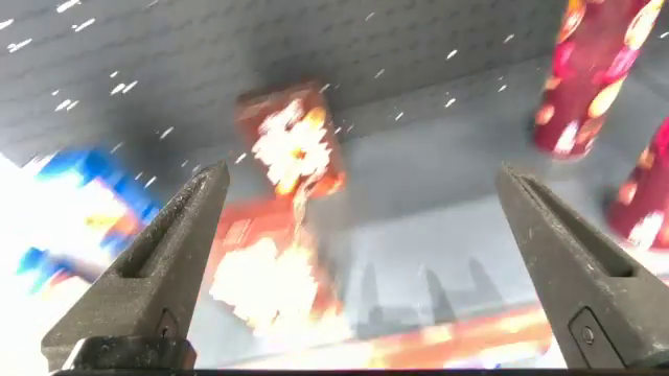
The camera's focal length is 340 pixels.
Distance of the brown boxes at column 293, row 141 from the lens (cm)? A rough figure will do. 37
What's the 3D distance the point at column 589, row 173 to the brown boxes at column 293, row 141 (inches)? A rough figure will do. 13
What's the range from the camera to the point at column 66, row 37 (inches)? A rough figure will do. 15
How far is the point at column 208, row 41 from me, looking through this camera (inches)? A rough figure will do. 16
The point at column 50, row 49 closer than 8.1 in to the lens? no
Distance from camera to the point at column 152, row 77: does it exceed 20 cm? yes
